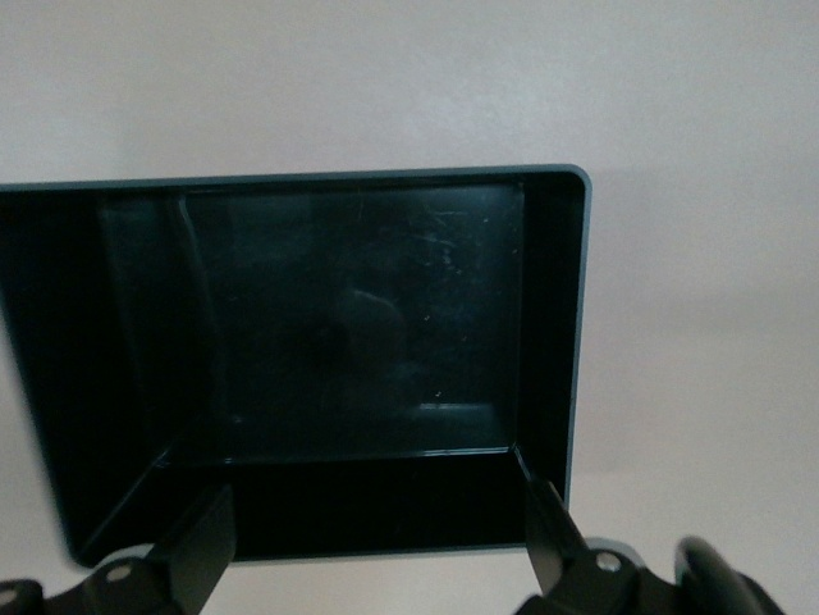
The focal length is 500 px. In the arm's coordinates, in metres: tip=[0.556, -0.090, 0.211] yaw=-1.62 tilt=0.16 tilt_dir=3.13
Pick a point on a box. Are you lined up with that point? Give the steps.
Box: pixel (342, 346)
Going straight down, the gripper lands at: (393, 311)
Gap right in the image: about -0.040 m
Gap up in the image: about -0.027 m
Image right, in the arm's axes = (cos(yaw), sin(yaw)) = (cos(-1.62), sin(-1.62)) = (-0.049, -0.999)
Image up, in the arm's axes = (-sin(yaw), cos(yaw)) = (0.999, -0.049)
Move = gap right * image right + gap up * image up = -0.040 * (-0.049, -0.999) + (-0.027) * (0.999, -0.049) = (-0.025, 0.041) m
Goal = tip + move = (0.556, -0.090) + (-0.025, 0.041) = (0.531, -0.049) m
Distance to move = sqrt((-0.025)^2 + 0.041^2) = 0.048 m
Lined up (within 0.02 m)? 0.048 >= 0.02, so no
